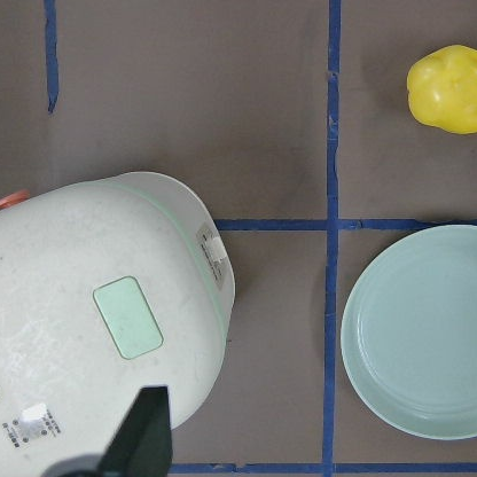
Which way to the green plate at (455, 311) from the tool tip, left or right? Right!
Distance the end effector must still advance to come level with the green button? 13.9 cm along the approach axis.
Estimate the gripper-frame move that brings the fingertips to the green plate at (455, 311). It's 14.2 cm to the right, 7.4 cm down and 32.8 cm forward in the gripper's frame.
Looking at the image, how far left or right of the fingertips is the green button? Something like 10.7 cm to the left.
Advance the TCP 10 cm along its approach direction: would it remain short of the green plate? yes
